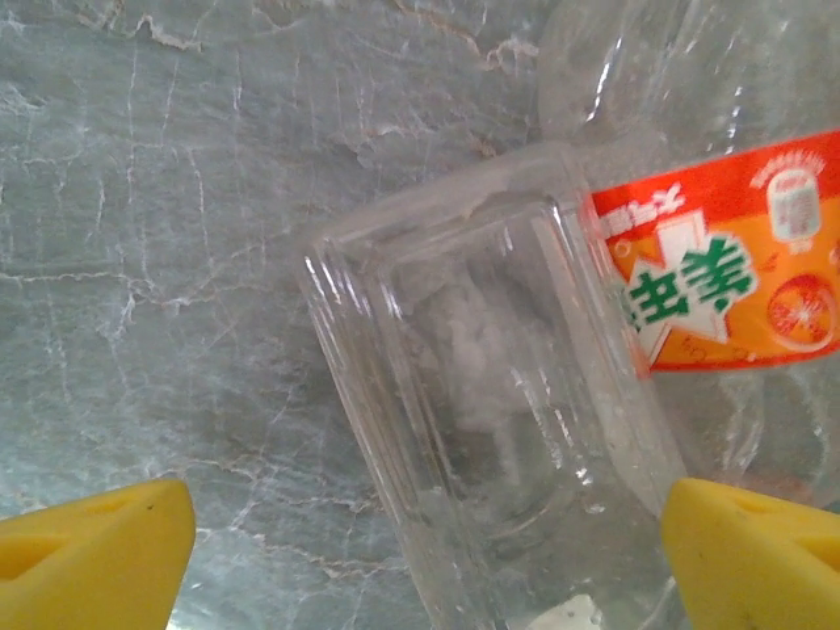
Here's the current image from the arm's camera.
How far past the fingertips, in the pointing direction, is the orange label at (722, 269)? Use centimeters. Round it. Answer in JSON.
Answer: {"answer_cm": 2}
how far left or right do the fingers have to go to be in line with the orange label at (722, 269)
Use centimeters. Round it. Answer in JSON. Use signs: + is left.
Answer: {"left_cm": -6}
